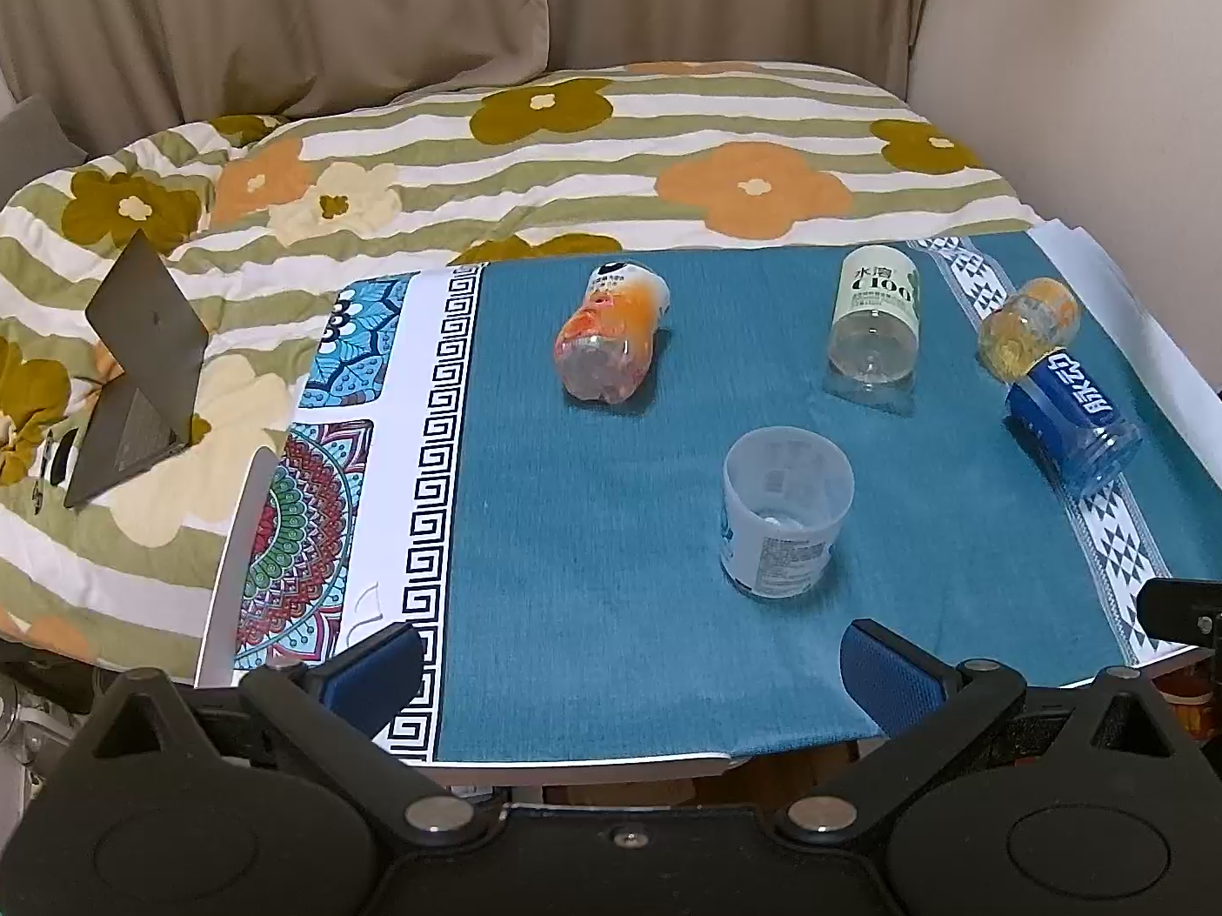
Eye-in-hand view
### If you use the white cup as a reference, is the blue cloth at pixel (598, 631) on the left or the right in the photo?
left

### is the blue cloth at pixel (598, 631) down or up from the white cup in the photo? one word answer
down

